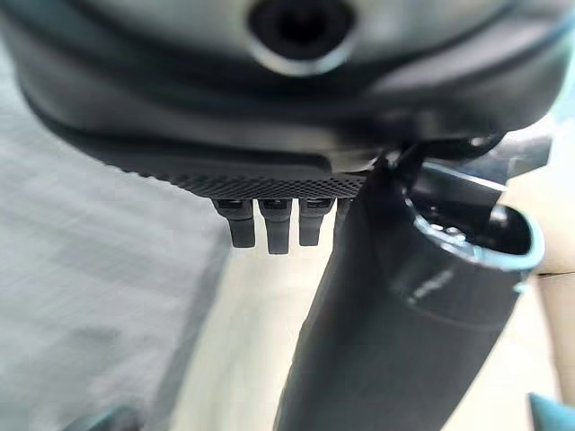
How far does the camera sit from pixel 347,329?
2.8 inches
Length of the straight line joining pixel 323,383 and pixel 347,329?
0.8 inches
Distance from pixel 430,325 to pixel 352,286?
0.8 inches
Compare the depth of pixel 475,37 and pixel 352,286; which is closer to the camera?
pixel 475,37
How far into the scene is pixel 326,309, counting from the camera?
3.1 inches
